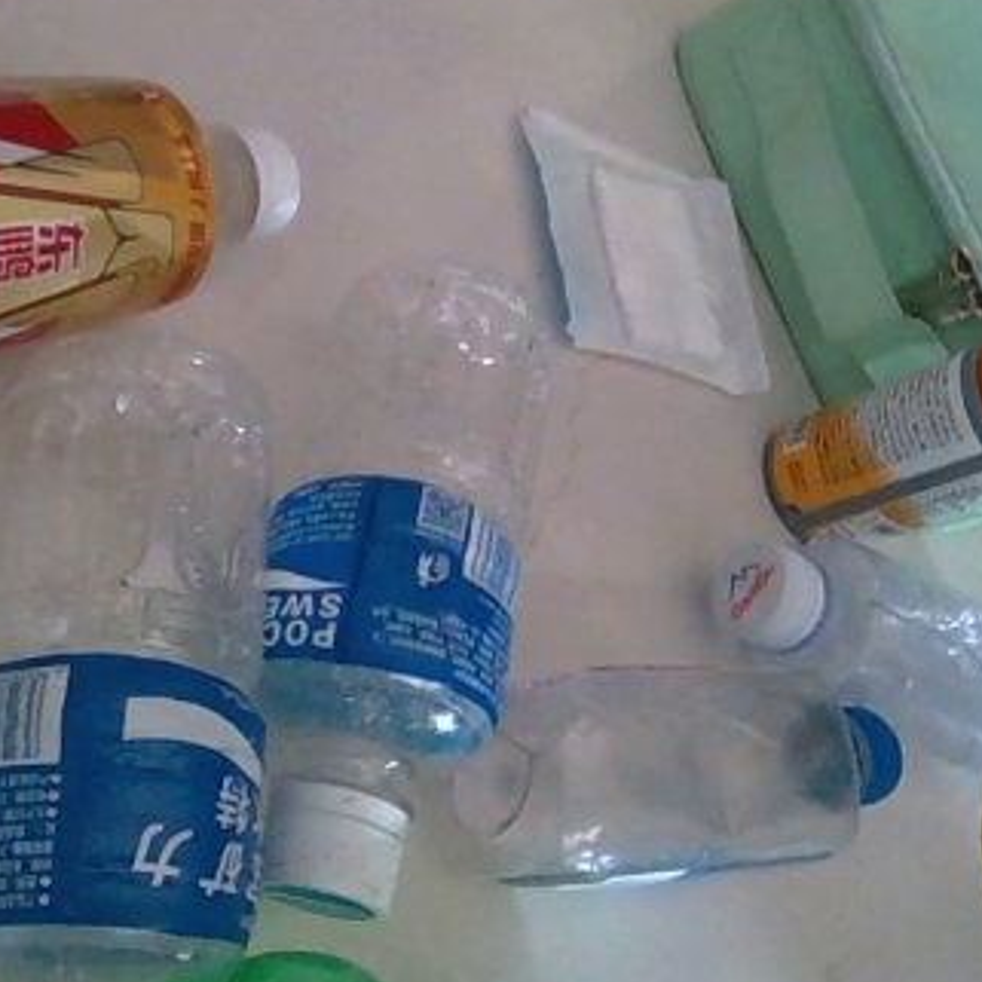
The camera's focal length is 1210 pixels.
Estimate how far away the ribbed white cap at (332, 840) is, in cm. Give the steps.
Real size ≈ 2.5 cm
Opposite edges: (317, 909), (345, 787)
Apparent size = √((345 - 317)² + (909 - 787)²) = 125 px
Depth = focal length · real size / apparent size = 1210 · 2.5 / 125 = 24.2 cm
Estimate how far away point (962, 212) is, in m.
0.443
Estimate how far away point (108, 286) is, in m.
0.272
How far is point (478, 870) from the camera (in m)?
0.313
